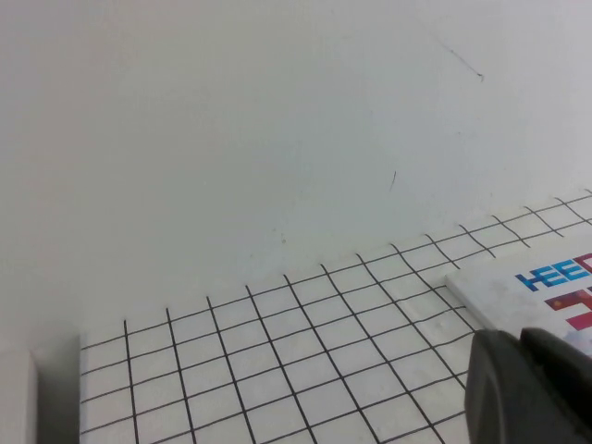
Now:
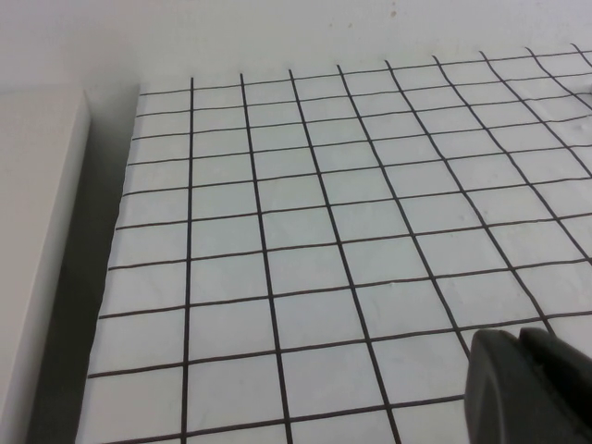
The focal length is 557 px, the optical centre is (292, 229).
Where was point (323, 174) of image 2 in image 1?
[247, 410]
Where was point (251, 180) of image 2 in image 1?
[188, 429]
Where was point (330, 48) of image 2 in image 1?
[238, 275]
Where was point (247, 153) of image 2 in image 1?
[181, 398]
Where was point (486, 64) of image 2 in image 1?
[363, 267]
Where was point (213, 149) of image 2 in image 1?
[152, 400]
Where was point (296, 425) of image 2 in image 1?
out of view
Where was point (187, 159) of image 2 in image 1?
[131, 417]
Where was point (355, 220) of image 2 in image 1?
out of view
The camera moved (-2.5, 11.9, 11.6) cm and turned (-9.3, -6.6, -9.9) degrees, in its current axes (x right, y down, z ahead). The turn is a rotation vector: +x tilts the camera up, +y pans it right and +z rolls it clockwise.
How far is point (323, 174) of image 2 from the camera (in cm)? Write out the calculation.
Same point in image 1: (247, 410)
Lens distortion: small
Without the rotation = (247, 410) rotated by (9.3, 6.6, 9.9) degrees = (290, 309)
Disparity in y = 309 − 174 = 135 px
Pixels from centre = 309 − 229 = 80 px
Depth = (focal length × move down − pixels from centre × move ahead) / disparity = (557 × 11.9 − 80 × 11.6) / 135 = (6628.3 − 928) / 135 = 5700.3 / 135 = 42.2 cm
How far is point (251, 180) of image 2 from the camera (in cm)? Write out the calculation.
Same point in image 1: (188, 429)
Lens distortion: small
Without the rotation = (188, 429) rotated by (9.3, 6.6, 9.9) degrees = (233, 316)
Disparity in y = 316 − 180 = 136 px
Pixels from centre = 316 − 229 = 87 px
Depth = (focal length × move down − pixels from centre × move ahead) / disparity = (557 × 11.9 − 87 × 11.6) / 136 = (6628.3 − 1009.2) / 136 = 5619.1 / 136 = 41.3 cm
